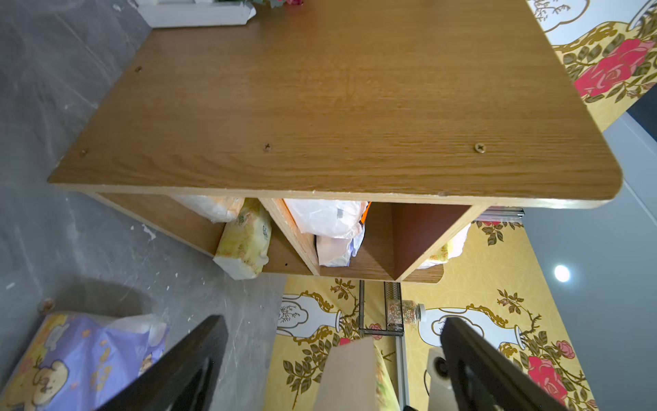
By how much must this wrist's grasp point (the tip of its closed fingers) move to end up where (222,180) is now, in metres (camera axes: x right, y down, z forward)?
(-0.077, -0.063, 0.068)

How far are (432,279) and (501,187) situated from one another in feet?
1.038

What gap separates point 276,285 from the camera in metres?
0.719

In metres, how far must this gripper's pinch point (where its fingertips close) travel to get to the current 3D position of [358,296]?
0.806

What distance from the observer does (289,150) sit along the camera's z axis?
0.560ft

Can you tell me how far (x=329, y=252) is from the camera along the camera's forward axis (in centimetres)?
33.3

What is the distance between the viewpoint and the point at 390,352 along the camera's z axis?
2.427 feet

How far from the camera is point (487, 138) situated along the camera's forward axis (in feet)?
0.530

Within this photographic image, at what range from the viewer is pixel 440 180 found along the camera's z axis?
0.150 meters

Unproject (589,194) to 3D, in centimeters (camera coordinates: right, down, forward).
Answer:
(15.6, -0.3, 13.8)

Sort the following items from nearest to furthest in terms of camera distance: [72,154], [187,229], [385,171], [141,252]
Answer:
[385,171], [72,154], [141,252], [187,229]

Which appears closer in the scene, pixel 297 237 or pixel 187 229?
pixel 297 237

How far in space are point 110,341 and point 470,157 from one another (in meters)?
0.289

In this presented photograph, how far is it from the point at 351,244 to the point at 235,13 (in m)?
0.296

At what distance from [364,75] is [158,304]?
334 millimetres

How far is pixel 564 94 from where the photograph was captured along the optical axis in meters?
0.174

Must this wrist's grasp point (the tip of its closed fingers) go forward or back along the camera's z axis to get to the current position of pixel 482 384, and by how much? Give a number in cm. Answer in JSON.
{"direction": "back", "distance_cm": 2.3}

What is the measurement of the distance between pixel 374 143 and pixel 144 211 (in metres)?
0.239

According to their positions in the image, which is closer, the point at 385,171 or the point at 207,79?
the point at 385,171

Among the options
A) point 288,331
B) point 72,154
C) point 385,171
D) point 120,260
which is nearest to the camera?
point 385,171

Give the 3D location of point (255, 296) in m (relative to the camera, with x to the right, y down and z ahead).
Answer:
(-0.182, 0.221, 0.561)

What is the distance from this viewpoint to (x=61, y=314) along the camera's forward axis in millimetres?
173

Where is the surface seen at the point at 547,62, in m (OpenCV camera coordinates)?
(0.181, -0.106, 0.190)

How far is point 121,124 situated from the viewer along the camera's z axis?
19.6 cm

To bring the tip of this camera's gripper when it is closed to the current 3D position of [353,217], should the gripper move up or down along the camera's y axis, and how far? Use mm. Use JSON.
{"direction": "up", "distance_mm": 36}

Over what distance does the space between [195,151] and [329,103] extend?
111 millimetres

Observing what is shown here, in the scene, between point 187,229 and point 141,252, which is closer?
point 141,252
